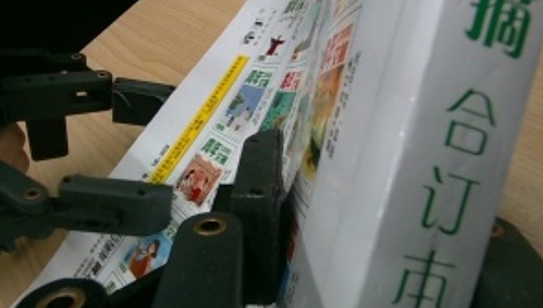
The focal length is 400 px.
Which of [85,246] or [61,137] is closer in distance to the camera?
[85,246]

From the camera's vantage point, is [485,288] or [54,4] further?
[54,4]

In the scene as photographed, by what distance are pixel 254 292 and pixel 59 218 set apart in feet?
0.333

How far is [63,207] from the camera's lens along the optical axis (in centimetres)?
15.1

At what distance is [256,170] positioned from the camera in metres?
0.088

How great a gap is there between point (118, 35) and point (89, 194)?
25.6 centimetres

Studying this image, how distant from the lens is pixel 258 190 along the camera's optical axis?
0.263ft

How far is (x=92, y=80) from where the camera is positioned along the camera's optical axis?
204mm

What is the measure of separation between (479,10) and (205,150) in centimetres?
15.8

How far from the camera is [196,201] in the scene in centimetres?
18.2

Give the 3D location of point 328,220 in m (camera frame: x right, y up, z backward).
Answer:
(0.009, -0.010, -0.060)

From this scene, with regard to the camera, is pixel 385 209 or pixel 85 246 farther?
pixel 85 246

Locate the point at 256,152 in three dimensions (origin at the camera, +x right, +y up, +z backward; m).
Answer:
(-0.003, 0.001, -0.097)

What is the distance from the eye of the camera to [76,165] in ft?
0.891

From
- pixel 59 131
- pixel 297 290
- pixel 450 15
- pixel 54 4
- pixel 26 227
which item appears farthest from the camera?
pixel 54 4

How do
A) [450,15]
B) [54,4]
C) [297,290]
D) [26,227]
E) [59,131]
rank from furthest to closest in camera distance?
[54,4] > [59,131] > [26,227] > [297,290] > [450,15]

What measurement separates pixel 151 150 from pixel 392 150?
175mm

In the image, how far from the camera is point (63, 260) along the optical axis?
0.641 feet

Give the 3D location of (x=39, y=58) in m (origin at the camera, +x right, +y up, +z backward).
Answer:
(-0.120, 0.050, -0.209)

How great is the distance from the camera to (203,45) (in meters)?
0.292

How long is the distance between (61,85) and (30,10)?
1.098 metres

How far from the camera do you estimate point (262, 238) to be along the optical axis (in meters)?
0.079

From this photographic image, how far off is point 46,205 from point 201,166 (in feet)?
0.215
